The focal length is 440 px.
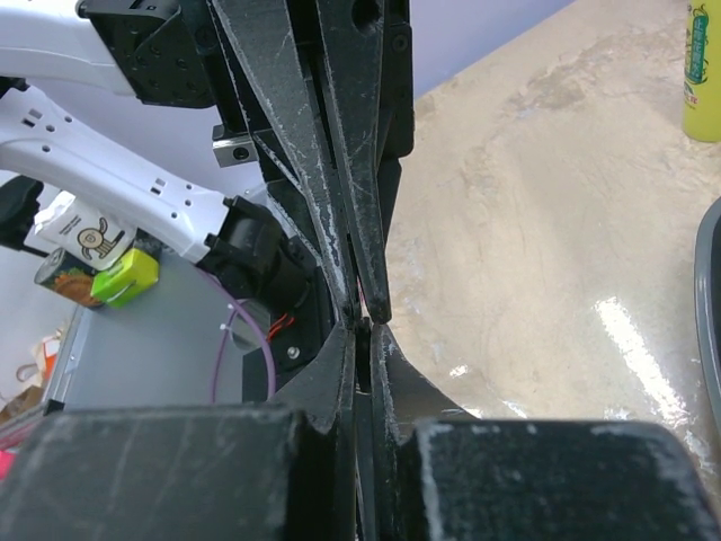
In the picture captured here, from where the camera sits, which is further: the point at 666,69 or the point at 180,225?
the point at 666,69

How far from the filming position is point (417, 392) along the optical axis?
0.09 m

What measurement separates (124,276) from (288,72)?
0.73 meters

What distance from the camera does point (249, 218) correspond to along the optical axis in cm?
45.2

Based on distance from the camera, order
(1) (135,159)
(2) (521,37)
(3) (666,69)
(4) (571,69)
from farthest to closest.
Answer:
(2) (521,37) → (4) (571,69) → (3) (666,69) → (1) (135,159)

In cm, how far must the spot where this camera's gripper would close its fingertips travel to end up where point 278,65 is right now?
8.4

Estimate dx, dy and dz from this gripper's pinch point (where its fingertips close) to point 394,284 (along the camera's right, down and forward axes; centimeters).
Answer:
(3.0, -1.0, 34.2)

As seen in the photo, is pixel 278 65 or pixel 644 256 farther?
pixel 644 256

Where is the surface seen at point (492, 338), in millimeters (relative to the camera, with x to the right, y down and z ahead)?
(111, 55, 399)

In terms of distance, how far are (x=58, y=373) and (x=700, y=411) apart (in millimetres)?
909

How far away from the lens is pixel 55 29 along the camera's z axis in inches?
9.27

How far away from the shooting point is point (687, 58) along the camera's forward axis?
13.72 inches

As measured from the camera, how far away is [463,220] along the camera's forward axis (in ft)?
1.60

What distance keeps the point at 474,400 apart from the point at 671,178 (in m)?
0.26

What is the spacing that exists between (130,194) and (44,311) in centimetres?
248.8

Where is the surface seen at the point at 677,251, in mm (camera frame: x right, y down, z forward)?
(249, -21, 354)

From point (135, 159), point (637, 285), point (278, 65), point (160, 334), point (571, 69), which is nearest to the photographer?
point (278, 65)

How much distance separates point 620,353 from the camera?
0.34 meters

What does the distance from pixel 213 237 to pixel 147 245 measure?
434 mm

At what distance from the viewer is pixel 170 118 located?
0.66 m

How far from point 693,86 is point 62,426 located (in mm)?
466

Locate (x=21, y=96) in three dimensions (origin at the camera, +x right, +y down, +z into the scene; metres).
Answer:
(-0.279, -0.145, 0.351)

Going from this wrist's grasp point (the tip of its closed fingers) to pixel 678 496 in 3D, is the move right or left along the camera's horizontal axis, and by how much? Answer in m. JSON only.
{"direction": "right", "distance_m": 0.022}

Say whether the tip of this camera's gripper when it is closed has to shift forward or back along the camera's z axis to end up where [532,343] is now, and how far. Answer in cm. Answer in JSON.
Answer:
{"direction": "forward", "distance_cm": 22.8}

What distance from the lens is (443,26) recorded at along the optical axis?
23.94 inches

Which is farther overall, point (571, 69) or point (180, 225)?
point (571, 69)

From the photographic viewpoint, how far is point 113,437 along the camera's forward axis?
33mm
